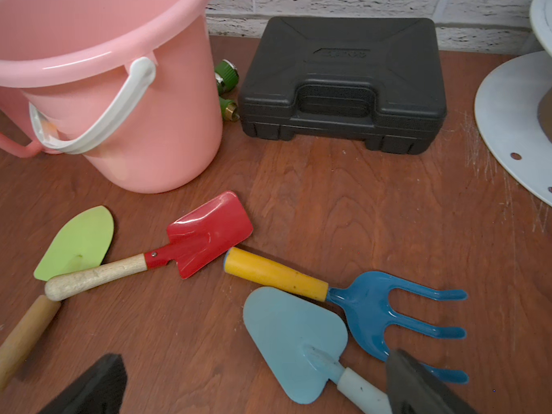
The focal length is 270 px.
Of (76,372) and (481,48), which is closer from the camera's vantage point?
(76,372)

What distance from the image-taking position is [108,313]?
0.269 m

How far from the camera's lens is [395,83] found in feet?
1.053

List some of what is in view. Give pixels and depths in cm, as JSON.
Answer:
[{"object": "pale blue trowel", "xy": [295, 340], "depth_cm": 24.1}, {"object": "blue rake", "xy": [367, 307], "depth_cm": 25.0}]

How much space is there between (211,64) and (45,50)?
0.186 m

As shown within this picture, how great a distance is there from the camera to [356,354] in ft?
0.780

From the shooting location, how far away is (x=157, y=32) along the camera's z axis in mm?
186

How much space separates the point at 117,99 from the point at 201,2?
0.095 meters

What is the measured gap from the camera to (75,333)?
0.261 meters

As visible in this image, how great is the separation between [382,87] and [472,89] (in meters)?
0.175

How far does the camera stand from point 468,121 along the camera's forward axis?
371 mm

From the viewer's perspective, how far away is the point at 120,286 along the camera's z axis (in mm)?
284

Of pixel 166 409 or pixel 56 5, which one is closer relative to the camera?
pixel 166 409

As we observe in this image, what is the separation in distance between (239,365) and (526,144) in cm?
39.5

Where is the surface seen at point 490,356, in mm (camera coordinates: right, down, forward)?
(175, 115, 233)

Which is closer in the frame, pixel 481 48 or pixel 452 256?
pixel 452 256

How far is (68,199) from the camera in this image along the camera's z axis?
0.352 meters

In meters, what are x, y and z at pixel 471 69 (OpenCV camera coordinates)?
(0.282, -0.186, 0.421)
